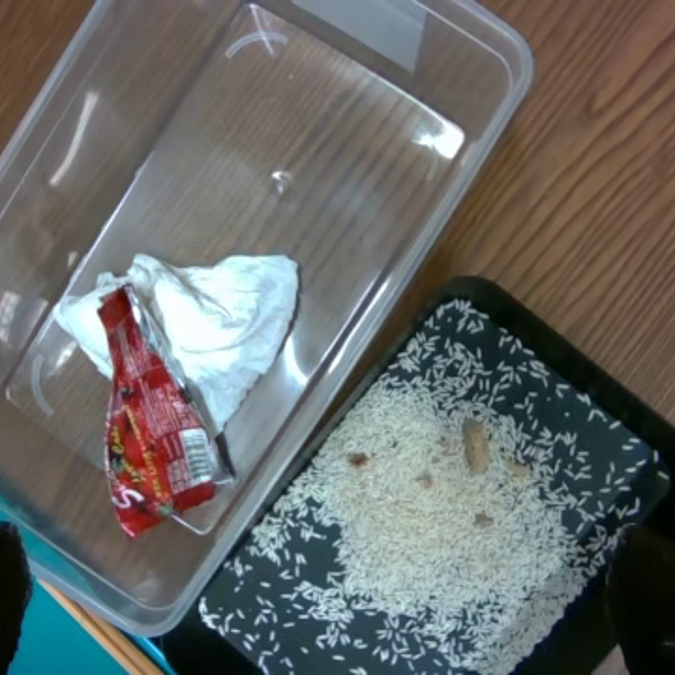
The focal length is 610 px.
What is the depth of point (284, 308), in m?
0.352
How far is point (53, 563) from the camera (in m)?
0.303
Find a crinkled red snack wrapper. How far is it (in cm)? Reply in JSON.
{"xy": [164, 465], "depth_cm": 34.3}
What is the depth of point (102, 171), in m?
0.350
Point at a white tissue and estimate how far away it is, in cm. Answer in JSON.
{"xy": [222, 306], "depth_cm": 34.7}
